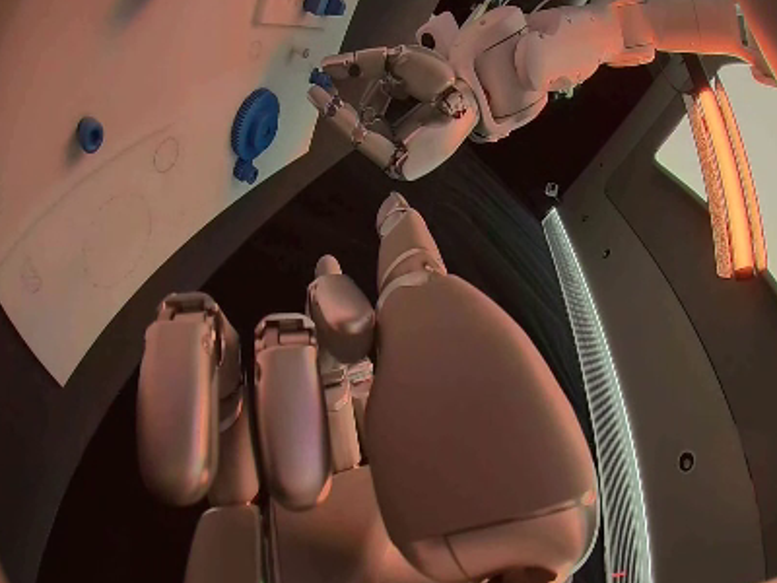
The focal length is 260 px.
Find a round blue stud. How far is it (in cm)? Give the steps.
Position in the image: (255, 125)
Edges: (239, 157), (271, 93)
Size in the image = sqrt((271 - 239)**2 + (157 - 93)**2) = 72 px
Physical size ~ 5.9 cm
Distance = focal length * physical size / size in the image = 260 * 5.9 / 72 = 21.3 cm
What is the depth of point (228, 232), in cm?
28.0
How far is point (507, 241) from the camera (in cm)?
181.4
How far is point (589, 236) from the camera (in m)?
2.164
